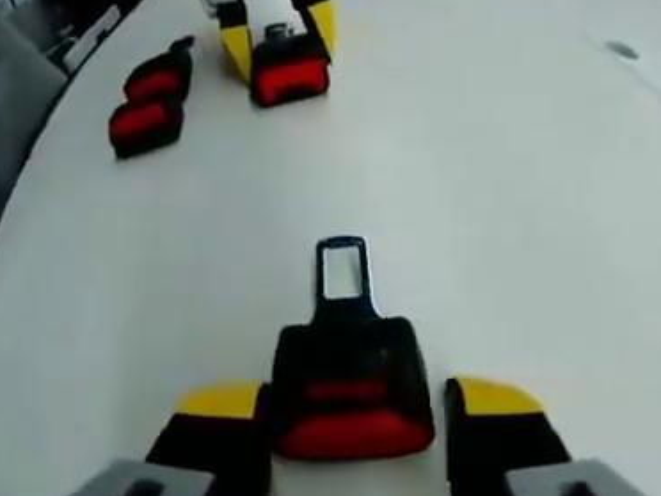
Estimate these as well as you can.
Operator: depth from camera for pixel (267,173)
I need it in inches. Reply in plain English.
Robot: Somewhere near 7.9 inches.
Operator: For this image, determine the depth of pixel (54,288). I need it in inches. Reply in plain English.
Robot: Close to 6.8 inches.
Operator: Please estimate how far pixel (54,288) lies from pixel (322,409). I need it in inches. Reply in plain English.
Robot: I'd say 6.8 inches.
